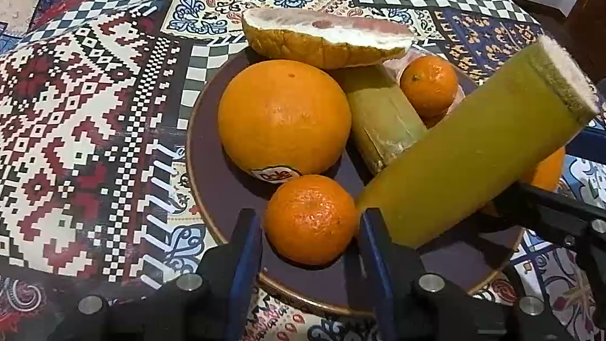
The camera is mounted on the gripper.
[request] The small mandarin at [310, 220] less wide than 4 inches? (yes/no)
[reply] Yes
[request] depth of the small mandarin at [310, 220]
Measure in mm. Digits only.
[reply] 127
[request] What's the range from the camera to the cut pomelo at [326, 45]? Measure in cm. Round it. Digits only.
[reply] 16
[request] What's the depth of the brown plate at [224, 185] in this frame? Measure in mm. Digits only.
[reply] 152
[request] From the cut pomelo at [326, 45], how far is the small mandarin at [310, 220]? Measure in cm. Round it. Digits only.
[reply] 8
